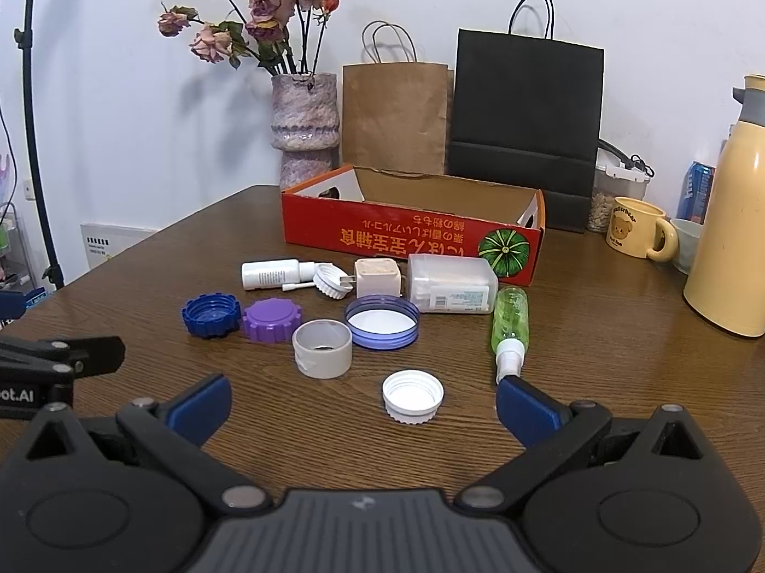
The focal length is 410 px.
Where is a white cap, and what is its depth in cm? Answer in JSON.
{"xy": [411, 394], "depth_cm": 26.7}
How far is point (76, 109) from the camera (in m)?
0.982
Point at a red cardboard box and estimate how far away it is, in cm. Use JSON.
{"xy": [353, 209], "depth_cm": 49.0}
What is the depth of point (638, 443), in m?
0.063
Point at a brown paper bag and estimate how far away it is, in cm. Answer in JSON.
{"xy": [396, 105], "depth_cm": 69.9}
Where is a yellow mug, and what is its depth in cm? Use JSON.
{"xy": [636, 229], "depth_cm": 53.6}
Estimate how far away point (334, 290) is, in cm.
40.1
